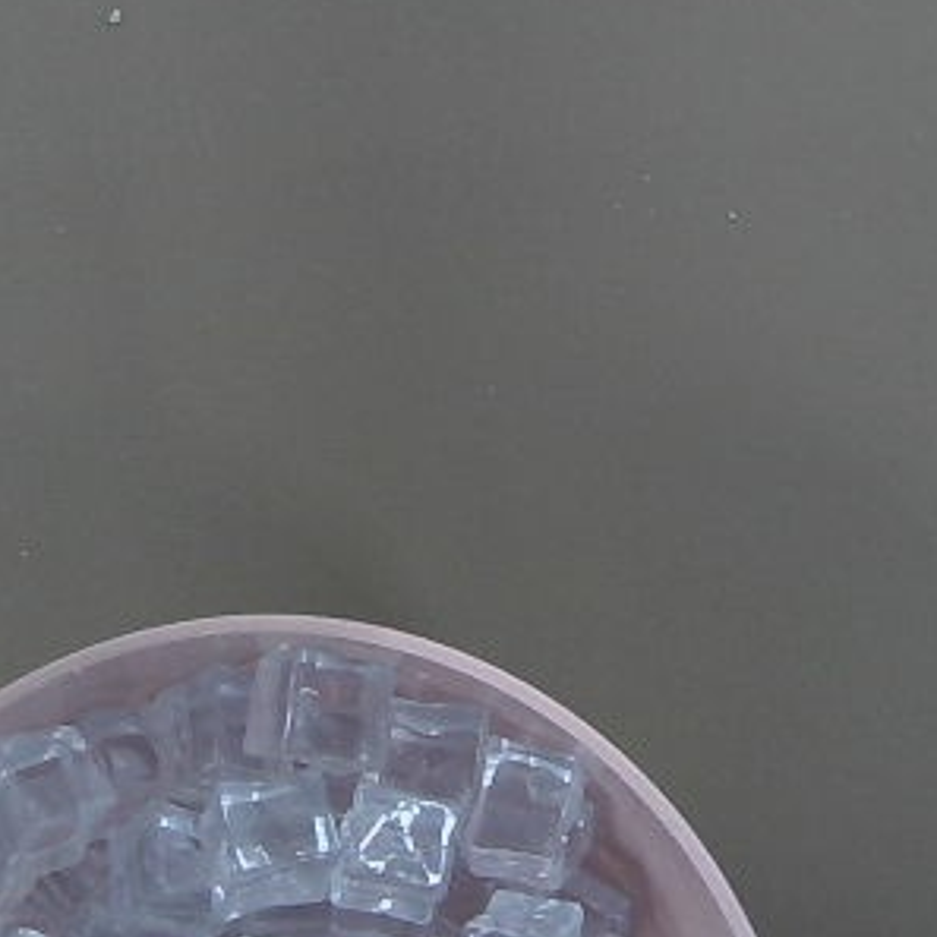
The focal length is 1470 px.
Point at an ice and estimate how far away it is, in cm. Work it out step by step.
Position in the image: (522, 831)
Edges: (473, 804), (581, 829)
Size in pixels = sqrt((581 - 473)**2 + (829 - 804)**2) = 111 px
Real size ~ 2.3 cm
Distance from the camera = focal length * real size / size in pixels = 1470 * 2.3 / 111 = 30.5 cm
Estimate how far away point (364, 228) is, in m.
0.391
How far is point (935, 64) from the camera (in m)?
0.393
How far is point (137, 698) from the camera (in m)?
0.293
